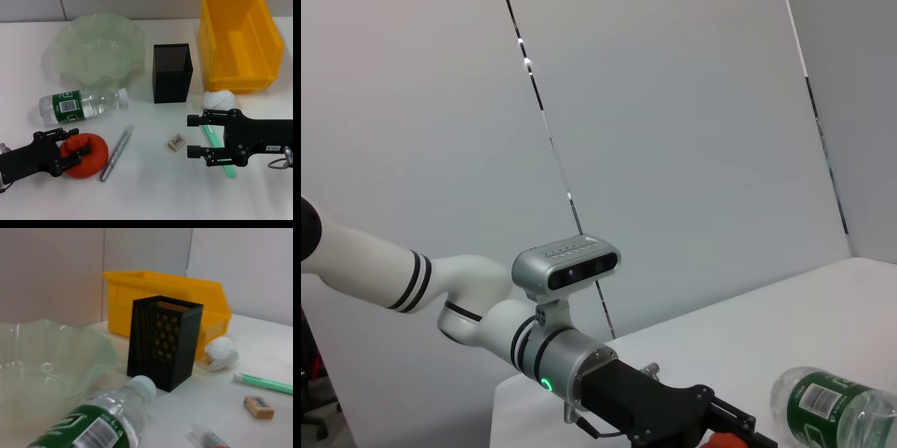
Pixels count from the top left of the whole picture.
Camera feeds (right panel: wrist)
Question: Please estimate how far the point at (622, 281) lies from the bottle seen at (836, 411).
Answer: 504 millimetres

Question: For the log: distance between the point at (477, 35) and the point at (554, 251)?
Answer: 430 millimetres

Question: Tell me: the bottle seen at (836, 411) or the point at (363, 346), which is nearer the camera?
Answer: the bottle seen at (836, 411)

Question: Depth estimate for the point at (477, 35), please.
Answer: 793 millimetres

